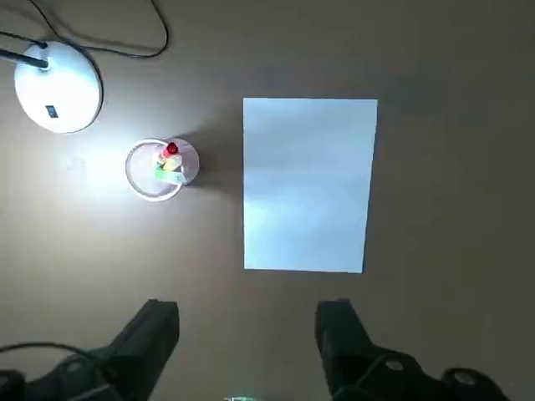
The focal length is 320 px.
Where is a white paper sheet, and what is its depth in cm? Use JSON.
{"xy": [309, 146], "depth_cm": 52.9}
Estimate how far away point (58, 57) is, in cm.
49.3
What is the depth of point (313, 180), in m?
0.543
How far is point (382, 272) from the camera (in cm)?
57.9
